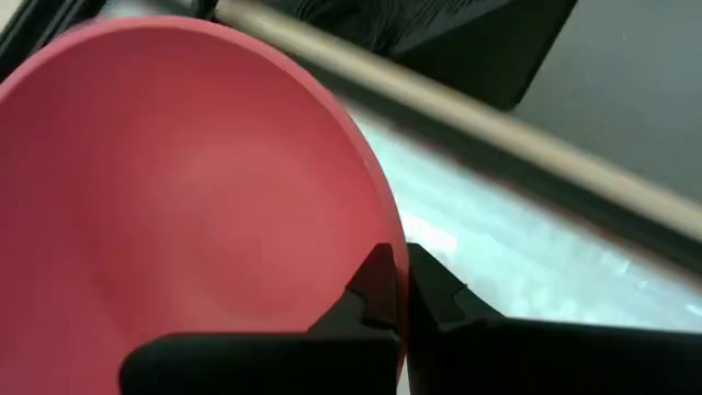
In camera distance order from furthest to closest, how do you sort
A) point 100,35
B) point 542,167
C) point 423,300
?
point 542,167 → point 100,35 → point 423,300

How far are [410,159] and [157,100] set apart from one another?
0.20 meters

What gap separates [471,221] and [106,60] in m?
0.24

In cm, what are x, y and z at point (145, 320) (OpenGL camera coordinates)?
(-9.1, -5.2, -15.2)

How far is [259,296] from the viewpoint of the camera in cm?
15.7

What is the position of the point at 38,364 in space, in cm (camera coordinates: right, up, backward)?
(-11.4, -6.0, -12.7)

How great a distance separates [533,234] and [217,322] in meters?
0.22

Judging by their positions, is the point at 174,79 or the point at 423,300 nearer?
the point at 423,300

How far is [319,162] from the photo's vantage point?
136 millimetres

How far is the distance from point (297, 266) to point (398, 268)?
0.07 metres

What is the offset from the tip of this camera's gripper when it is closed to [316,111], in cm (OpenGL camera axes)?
(-2.3, 4.9, -1.0)

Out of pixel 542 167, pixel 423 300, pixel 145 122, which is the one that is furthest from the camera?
pixel 542 167

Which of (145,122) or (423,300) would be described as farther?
(145,122)

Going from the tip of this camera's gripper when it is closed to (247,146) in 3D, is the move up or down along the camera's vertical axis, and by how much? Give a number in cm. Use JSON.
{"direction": "up", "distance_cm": 4.1}

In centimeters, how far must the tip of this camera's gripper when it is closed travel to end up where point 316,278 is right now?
4.8

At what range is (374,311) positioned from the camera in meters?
0.07

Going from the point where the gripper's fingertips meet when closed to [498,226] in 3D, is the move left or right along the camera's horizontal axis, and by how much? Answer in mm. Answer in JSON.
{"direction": "right", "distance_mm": 97}

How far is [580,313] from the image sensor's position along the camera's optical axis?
0.24 m

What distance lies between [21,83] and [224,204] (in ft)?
0.25

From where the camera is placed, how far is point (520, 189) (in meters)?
0.26

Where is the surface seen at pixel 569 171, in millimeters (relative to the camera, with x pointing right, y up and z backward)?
(153, 20, -248)

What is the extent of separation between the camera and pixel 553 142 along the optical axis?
257 millimetres

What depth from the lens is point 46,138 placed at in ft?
0.42

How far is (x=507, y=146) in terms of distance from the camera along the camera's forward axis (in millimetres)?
264

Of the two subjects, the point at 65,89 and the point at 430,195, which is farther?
the point at 430,195

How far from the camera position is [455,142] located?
0.915ft
